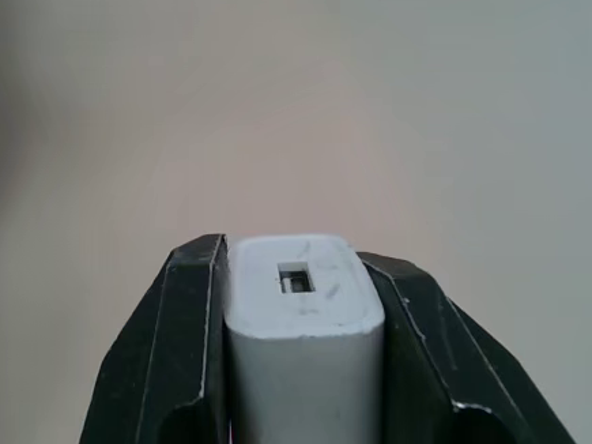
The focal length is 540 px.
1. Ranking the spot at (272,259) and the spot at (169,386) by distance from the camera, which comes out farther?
Of the pair the spot at (272,259) and the spot at (169,386), the one farther out is the spot at (272,259).
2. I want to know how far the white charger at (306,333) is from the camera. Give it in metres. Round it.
The white charger at (306,333) appears at a camera distance of 0.07 m.
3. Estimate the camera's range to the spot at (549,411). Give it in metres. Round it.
Along the camera's viewing axis, the spot at (549,411) is 0.06 m out.
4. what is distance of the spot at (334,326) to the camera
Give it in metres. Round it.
The range from the camera to the spot at (334,326) is 0.07 m.
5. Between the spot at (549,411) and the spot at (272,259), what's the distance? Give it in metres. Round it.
The actual distance between the spot at (549,411) and the spot at (272,259) is close to 0.04 m.
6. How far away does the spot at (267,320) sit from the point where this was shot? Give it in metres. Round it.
The photo places the spot at (267,320) at a depth of 0.07 m.
